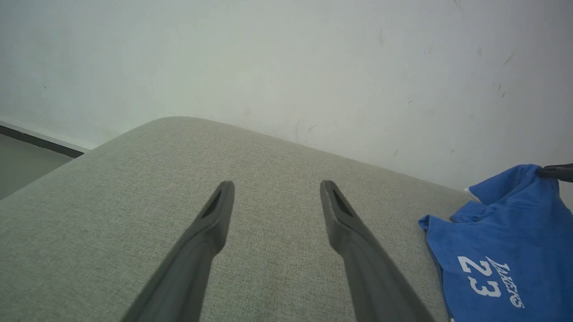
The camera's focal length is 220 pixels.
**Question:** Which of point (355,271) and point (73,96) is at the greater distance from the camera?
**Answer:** Point (73,96)

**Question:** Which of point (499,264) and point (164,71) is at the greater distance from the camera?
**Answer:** Point (164,71)

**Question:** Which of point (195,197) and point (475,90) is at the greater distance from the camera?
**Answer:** Point (475,90)

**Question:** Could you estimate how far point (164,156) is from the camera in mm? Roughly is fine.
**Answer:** Approximately 325 mm

